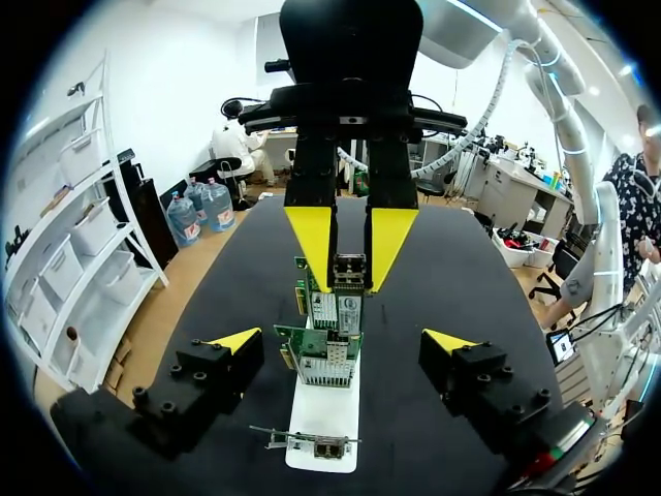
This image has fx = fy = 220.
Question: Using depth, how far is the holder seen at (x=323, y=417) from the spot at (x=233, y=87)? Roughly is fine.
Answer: about 3.55 meters

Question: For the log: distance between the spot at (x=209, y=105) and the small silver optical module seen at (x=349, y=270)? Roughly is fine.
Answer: about 3.00 meters

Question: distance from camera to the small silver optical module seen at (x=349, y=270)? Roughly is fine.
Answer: about 0.12 meters

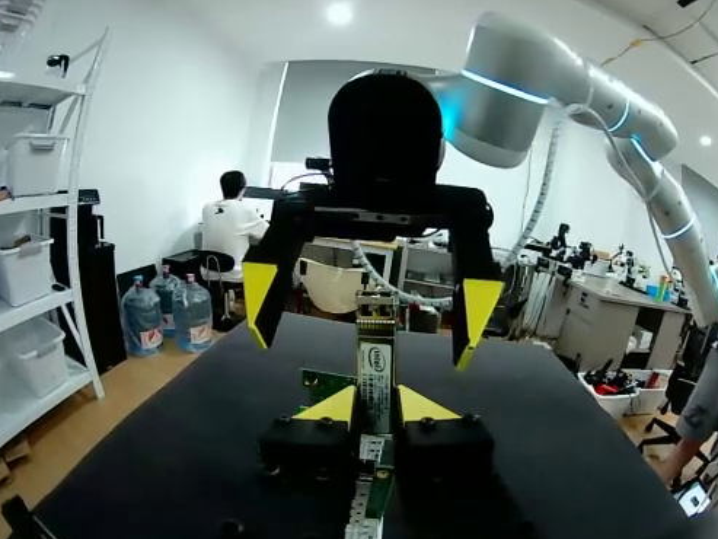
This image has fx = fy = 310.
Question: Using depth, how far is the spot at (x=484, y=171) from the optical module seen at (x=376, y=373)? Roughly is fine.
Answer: about 3.10 meters

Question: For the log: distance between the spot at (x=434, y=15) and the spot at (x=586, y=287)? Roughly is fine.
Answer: about 2.28 meters

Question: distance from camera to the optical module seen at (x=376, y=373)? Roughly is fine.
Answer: about 0.11 meters

